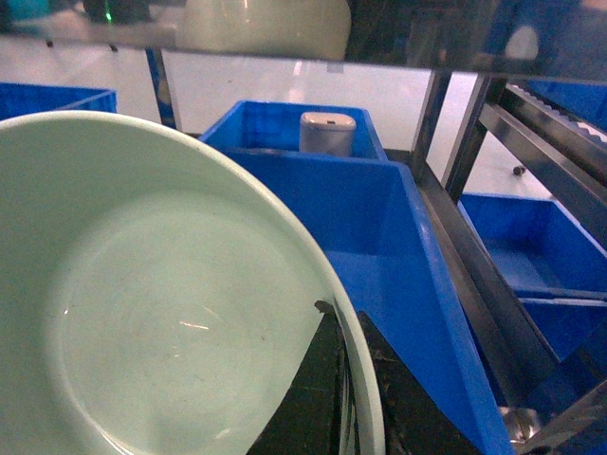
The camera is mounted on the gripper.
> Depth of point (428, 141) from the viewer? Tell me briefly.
The range from the camera to point (428, 141) is 0.961 m.
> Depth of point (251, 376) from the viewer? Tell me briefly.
The range from the camera to point (251, 376) is 0.112 m.
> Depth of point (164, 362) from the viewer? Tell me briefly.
The range from the camera to point (164, 362) is 0.116 m.
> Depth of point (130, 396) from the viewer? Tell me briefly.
The range from the camera to point (130, 396) is 0.116 m.
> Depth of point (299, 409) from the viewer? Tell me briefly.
The range from the camera to point (299, 409) is 0.066 m.
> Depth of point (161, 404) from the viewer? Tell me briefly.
The range from the camera to point (161, 404) is 0.115 m.
